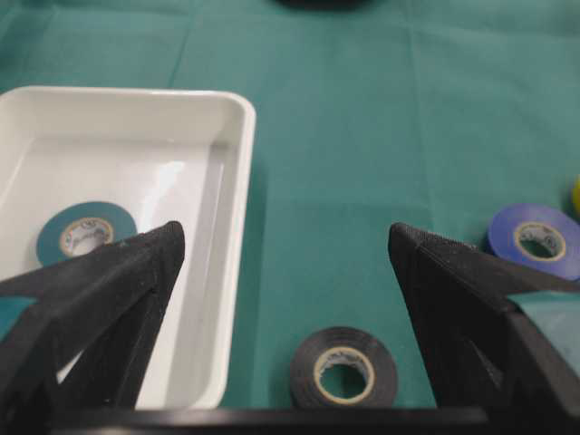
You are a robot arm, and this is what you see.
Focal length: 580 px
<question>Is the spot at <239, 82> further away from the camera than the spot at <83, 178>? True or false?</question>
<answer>True.</answer>
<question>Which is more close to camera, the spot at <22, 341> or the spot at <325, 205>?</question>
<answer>spot at <22, 341></answer>
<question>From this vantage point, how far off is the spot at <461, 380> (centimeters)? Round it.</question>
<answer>13</answer>
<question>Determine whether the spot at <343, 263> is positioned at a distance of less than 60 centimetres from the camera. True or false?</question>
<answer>True.</answer>
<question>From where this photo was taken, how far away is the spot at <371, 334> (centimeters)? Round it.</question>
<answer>38</answer>
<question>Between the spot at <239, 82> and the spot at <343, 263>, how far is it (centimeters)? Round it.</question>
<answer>24</answer>
